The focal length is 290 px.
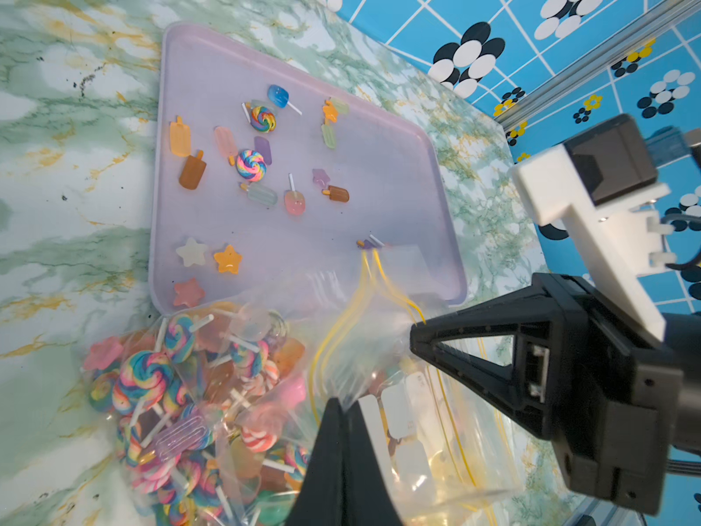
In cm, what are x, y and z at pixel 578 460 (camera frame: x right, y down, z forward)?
(9.5, 7.7, 13.2)

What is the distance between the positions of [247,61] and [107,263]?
0.785ft

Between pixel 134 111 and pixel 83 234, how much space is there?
0.104 metres

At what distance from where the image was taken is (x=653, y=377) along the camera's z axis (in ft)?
0.372

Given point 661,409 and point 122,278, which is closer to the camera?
point 661,409

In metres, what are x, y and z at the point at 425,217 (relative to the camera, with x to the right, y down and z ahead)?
(0.108, -0.064, 0.431)

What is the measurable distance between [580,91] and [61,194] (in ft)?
3.066

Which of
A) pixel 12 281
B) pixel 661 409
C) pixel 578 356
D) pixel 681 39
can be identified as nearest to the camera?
pixel 661 409

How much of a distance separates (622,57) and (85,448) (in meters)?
0.994

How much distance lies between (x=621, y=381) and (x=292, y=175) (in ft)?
0.916

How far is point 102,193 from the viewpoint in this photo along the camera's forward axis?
20.2 centimetres

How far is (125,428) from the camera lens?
0.163 metres

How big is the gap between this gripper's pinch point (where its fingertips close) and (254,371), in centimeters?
11.5

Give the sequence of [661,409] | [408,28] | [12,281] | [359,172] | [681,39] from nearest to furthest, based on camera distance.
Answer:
[661,409] → [12,281] → [359,172] → [408,28] → [681,39]

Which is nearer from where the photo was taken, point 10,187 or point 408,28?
point 10,187

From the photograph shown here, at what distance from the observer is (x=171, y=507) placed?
164mm

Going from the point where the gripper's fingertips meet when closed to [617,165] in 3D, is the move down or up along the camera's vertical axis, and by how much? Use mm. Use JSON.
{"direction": "up", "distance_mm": 83}

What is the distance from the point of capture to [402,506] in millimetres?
225

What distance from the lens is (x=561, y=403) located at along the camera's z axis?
15.1 cm

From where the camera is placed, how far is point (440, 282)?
40.8 centimetres

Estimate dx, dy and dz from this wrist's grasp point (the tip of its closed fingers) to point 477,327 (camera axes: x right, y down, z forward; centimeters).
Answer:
(7.5, -1.2, 7.3)

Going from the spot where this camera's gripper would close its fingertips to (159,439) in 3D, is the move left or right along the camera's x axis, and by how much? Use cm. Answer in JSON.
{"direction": "left", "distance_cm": 10.3}

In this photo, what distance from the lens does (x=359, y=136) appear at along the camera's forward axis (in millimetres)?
389

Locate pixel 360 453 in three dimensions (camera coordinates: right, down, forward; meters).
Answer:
(0.002, 0.041, 0.070)

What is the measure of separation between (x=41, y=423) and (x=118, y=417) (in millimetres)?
39

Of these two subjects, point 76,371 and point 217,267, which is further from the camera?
point 217,267

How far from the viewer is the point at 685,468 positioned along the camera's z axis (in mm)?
137
